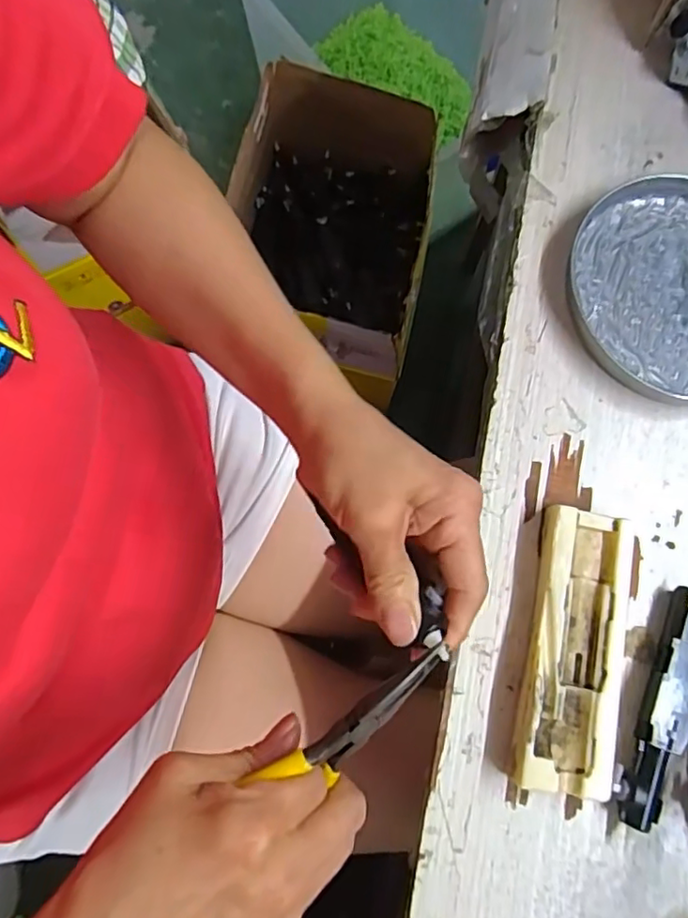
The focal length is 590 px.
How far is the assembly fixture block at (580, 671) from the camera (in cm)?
30.7
